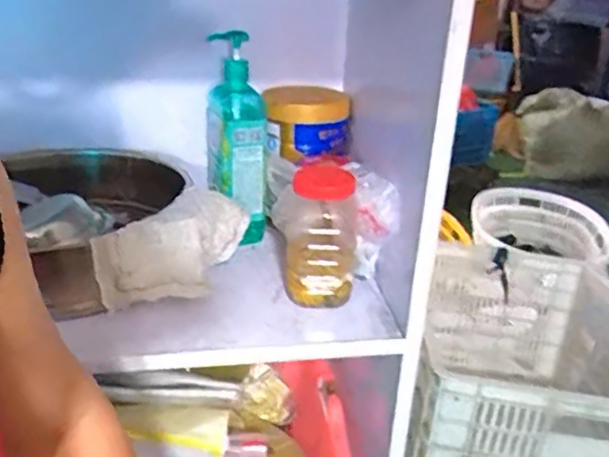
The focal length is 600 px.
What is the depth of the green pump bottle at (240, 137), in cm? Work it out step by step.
Edge pixels: (240, 30), (240, 244)
Physical span ≈ 29.7 cm
Span in pixels = 244 − 30 = 214 px
Distance from the camera = focal length × physical span ÷ span in pixels = 600 × 29.7 ÷ 214 = 83.3 cm
